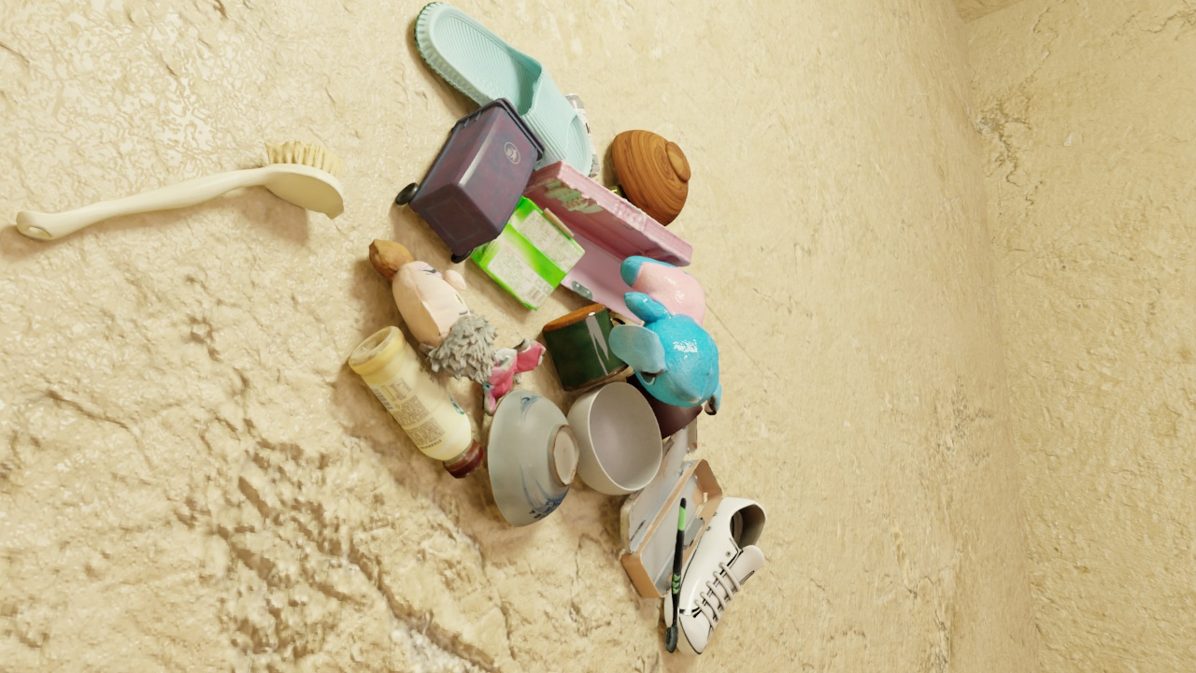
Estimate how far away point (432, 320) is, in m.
0.805
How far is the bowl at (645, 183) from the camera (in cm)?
121.3
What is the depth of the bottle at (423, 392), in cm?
82.7
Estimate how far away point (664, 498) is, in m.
1.081
